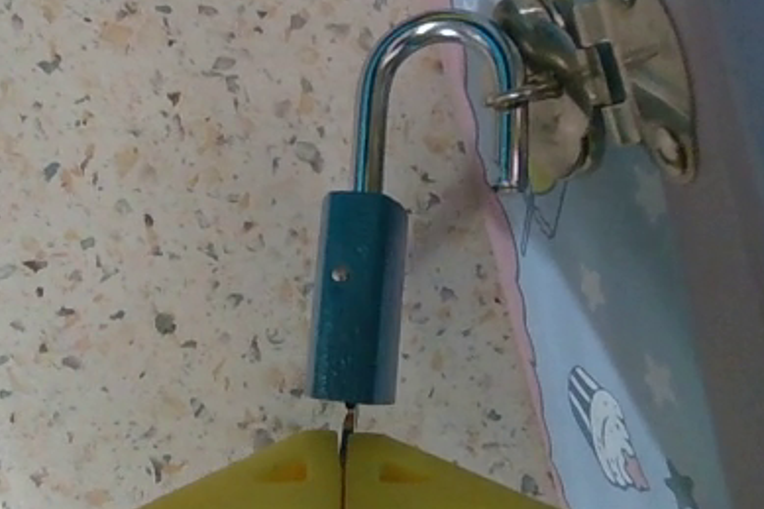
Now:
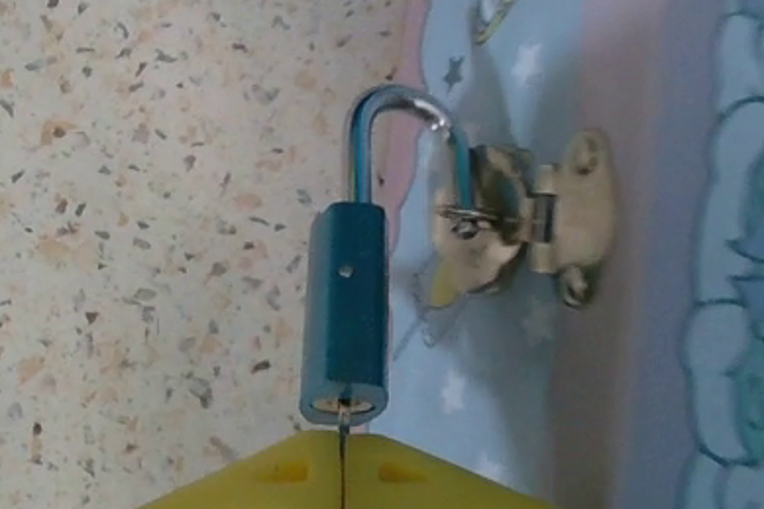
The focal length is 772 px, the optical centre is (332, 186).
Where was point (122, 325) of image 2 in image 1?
[208, 100]
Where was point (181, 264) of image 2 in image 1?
[256, 23]
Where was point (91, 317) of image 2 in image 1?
[174, 98]
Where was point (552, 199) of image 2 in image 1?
moved
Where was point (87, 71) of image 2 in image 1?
out of view
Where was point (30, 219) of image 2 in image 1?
[86, 8]
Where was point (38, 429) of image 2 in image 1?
[150, 221]
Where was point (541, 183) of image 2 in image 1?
moved
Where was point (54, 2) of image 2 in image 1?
out of view
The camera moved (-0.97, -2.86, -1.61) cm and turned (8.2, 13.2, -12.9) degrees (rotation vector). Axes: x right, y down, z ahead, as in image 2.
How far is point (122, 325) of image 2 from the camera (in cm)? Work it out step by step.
In image 1: (208, 100)
Lens distortion: small
Corrected for the turn = (208, 100) rotated by (-8.2, -13.2, 12.9) degrees = (30, 161)
Shift in y = 161 - 325 = -164 px
Pixels from centre = 161 - 186 = -25 px
Depth = (focal length * move down - pixels from centre * move ahead) / shift = (772 * (-2.86) - (-25) * (-1.61)) / (-164) = (-2207.92 - 40.25) / (-164) = -2248.17 / (-164) = 13.7 cm
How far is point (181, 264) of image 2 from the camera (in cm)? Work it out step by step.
In image 1: (256, 23)
Lens distortion: small
Corrected for the turn = (256, 23) rotated by (-8.2, -13.2, 12.9) degrees = (102, 97)
Shift in y = 97 - 264 = -167 px
Pixels from centre = 97 - 186 = -89 px
Depth = (focal length * move down - pixels from centre * move ahead) / shift = (772 * (-2.86) - (-89) * (-1.61)) / (-167) = (-2207.92 - 143.29) / (-167) = -2351.21 / (-167) = 14.1 cm
